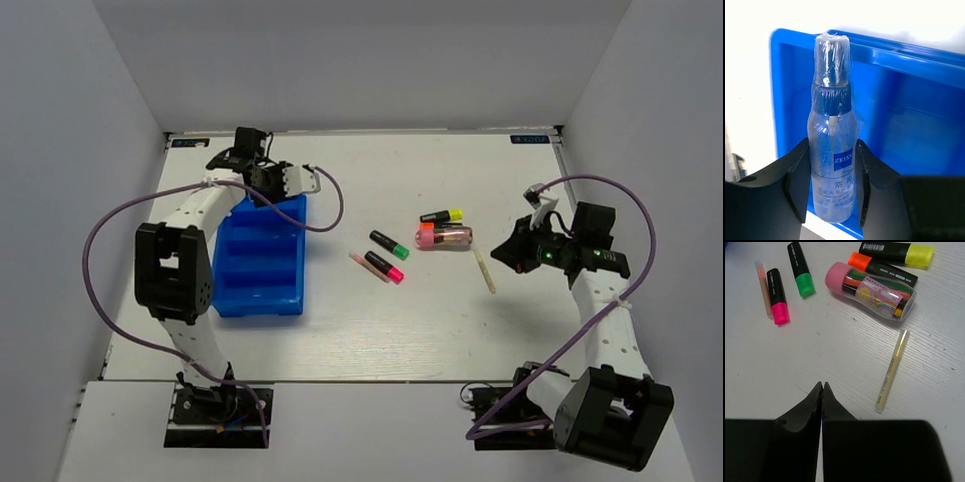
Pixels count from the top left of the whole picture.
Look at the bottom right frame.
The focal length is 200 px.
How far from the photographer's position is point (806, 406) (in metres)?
0.096

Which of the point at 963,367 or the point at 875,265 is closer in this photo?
the point at 963,367

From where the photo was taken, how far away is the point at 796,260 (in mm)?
329

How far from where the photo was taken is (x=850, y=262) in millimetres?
300

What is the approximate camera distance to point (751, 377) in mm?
345

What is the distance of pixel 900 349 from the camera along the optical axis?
10.74 inches

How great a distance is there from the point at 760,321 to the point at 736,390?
0.137m

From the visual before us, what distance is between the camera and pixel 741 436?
31mm

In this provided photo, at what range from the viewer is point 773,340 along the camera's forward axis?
0.340m

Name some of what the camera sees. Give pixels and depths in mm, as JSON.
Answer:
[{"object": "pale-yellow stick", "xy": [891, 371], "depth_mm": 271}, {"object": "highlighters", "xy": [801, 267], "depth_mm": 324}]

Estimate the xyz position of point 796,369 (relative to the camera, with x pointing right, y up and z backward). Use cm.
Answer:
(-8.0, -1.2, -32.1)

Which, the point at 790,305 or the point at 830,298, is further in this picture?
the point at 790,305

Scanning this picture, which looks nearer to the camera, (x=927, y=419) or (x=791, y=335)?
(x=927, y=419)

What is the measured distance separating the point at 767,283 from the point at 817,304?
0.377 ft

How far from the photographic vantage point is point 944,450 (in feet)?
0.820

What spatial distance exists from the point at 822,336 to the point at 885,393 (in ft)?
0.431

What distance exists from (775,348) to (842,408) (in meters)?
0.273

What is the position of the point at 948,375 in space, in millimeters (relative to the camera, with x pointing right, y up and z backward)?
(132, -17, -259)
